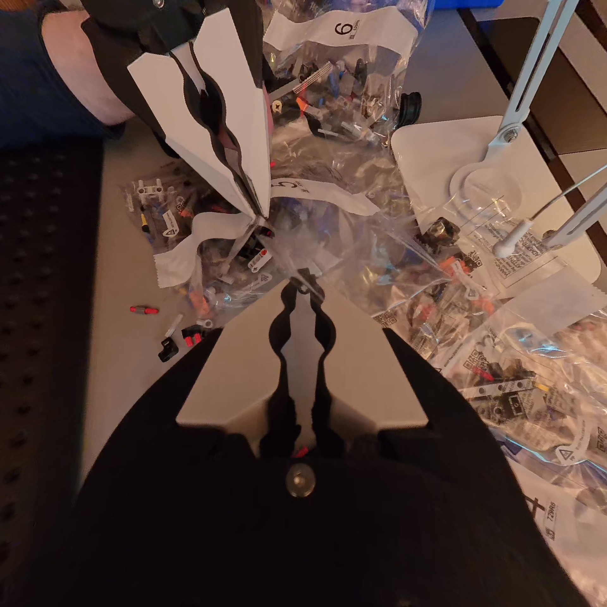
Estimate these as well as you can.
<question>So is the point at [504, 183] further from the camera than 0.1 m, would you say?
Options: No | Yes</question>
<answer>Yes</answer>
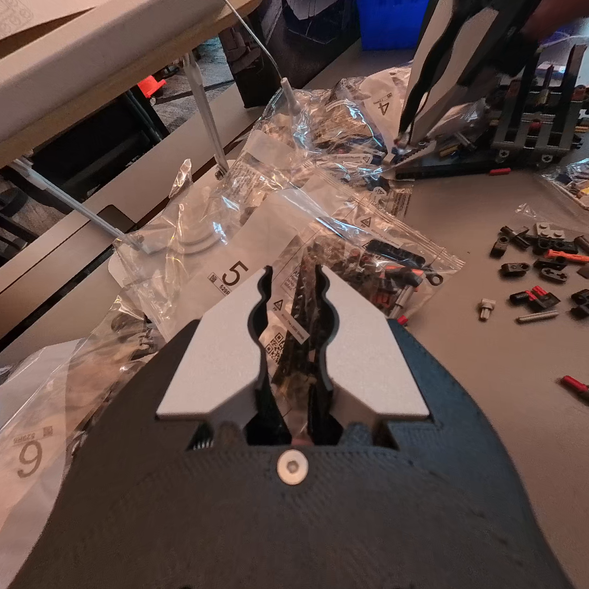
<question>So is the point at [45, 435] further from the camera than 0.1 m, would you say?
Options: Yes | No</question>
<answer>Yes</answer>
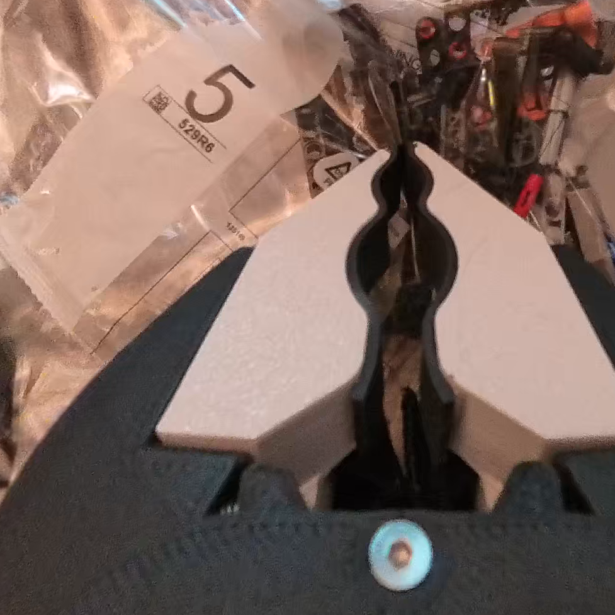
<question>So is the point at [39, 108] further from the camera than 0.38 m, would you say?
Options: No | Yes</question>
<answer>No</answer>
